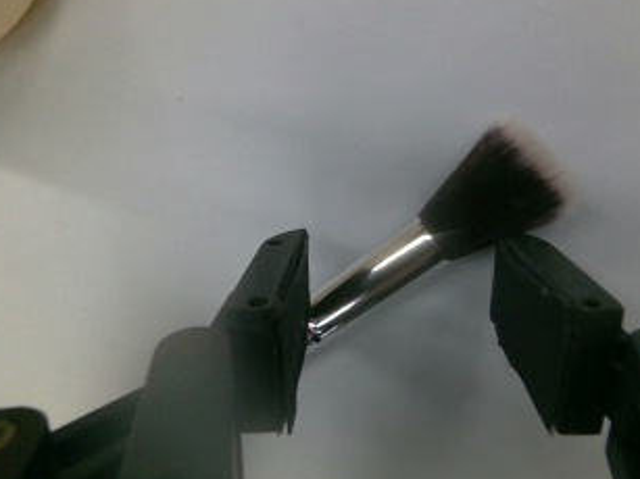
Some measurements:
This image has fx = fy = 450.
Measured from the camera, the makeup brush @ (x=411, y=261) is 97 mm away.
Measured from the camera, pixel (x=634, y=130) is 96 mm away.
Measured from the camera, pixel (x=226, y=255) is 128 mm away.
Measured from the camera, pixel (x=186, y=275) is 132 mm away.
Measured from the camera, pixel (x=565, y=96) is 99 mm away.
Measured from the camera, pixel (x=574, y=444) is 109 mm away.
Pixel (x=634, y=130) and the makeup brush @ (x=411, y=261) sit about 59 mm from each other.
